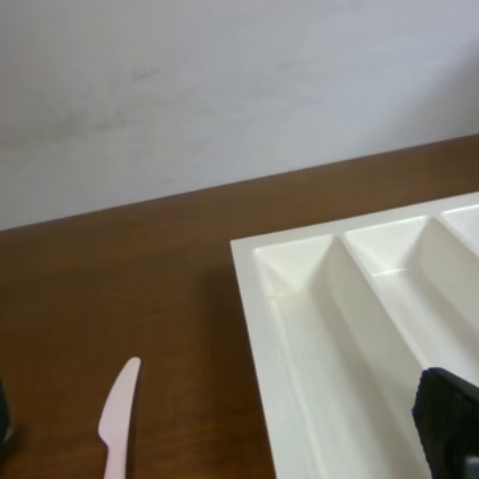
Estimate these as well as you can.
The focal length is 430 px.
Prompt: Looking at this photo, which direction (right or left) should the gripper shift to line up with the tray at (477, 284)?
Response: Right

Prompt: If the camera stays put, does the knife at (113, 427) need to go right or left to end up horizontally centred?
Response: Right

Prompt: Using the tray at (477, 284) as the anchor, which vertical direction in the image is the knife at (113, 427)? Answer up or down.
Response: Down

